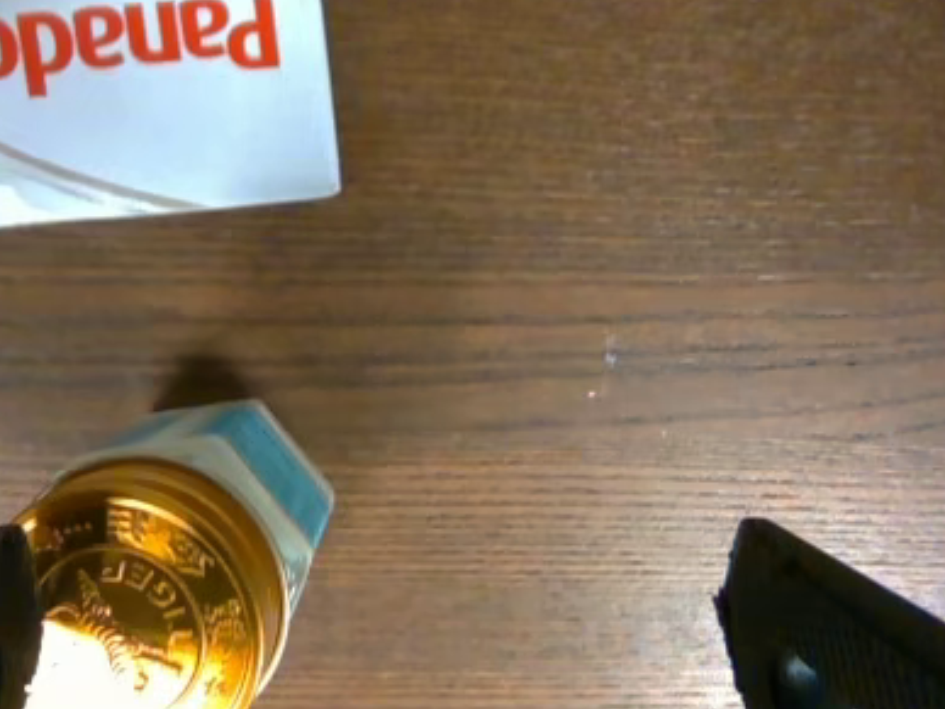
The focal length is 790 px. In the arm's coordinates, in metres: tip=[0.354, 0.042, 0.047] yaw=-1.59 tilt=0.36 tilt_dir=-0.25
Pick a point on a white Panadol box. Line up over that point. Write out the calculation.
White Panadol box: pixel (23, 52)
Where the gripper would land: (357, 427)
Error right in the image: about -0.050 m
Error up in the image: about 0.065 m
Image right, in the arm's axes = (cos(yaw), sin(yaw)) = (cos(-1.59), sin(-1.59)) = (-0.019, -1.000)
Image up, in the arm's axes = (-sin(yaw), cos(yaw)) = (1.000, -0.019)
Move = error right * image right + error up * image up = -0.050 * (-0.019, -1.000) + 0.065 * (1.000, -0.019) = (0.066, 0.049) m
Goal = tip + move = (0.354, 0.042) + (0.066, 0.049) = (0.420, 0.091) m
Length of the move = sqrt(0.066^2 + 0.049^2) = 0.082 m
Lined up before the move (within 0.02 m)? 0.082 >= 0.02, so no
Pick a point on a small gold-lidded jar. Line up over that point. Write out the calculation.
Small gold-lidded jar: pixel (174, 527)
Where the gripper would land: (357, 427)
Error right in the image: about -0.026 m
Error up in the image: about 0.003 m
Image right, in the arm's axes = (cos(yaw), sin(yaw)) = (cos(-1.59), sin(-1.59)) = (-0.019, -1.000)
Image up, in the arm's axes = (-sin(yaw), cos(yaw)) = (1.000, -0.019)
Move = error right * image right + error up * image up = -0.026 * (-0.019, -1.000) + 0.003 * (1.000, -0.019) = (0.003, 0.026) m
Goal = tip + move = (0.354, 0.042) + (0.003, 0.026) = (0.357, 0.068) m
Length of the move = sqrt(0.003^2 + 0.026^2) = 0.026 m
Lined up before the move (within 0.02 m)? 0.026 >= 0.02, so no
